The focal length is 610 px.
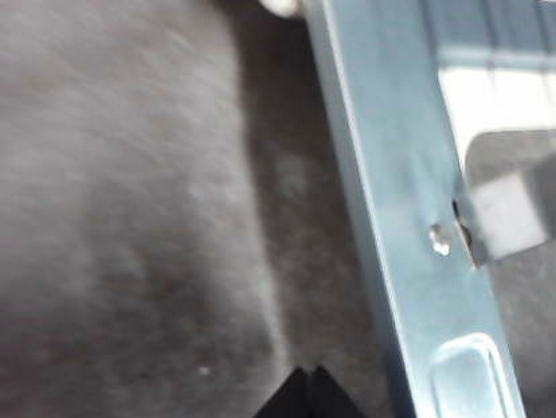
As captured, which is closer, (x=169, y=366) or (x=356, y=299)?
(x=169, y=366)

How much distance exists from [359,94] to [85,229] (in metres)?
0.060

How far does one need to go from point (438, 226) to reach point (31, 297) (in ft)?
0.260

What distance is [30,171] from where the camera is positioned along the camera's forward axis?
0.399 ft

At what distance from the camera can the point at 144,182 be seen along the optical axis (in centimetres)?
13.4

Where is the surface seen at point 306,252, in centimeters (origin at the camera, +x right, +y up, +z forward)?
(0.7, -1.1, 15.3)

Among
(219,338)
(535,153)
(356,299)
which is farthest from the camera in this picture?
(535,153)

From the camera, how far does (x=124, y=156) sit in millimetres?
133

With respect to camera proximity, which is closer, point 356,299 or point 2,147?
point 2,147

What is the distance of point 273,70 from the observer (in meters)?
0.160

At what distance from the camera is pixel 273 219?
14.9 centimetres

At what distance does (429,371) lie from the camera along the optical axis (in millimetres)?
111

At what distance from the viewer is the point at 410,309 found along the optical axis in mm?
112

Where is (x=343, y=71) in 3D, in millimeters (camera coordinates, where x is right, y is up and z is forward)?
(12, 26, 117)

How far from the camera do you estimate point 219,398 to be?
0.131 m

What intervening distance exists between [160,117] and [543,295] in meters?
0.141

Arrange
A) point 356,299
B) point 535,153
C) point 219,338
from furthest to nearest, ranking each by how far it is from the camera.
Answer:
1. point 535,153
2. point 356,299
3. point 219,338

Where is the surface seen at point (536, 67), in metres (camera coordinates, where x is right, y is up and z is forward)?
(0.075, 0.041, 0.175)

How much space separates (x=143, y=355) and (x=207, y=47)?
7.4 cm

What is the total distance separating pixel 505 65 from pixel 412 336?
0.089 metres

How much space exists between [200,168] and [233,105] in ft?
0.064

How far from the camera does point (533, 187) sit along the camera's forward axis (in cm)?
12.5
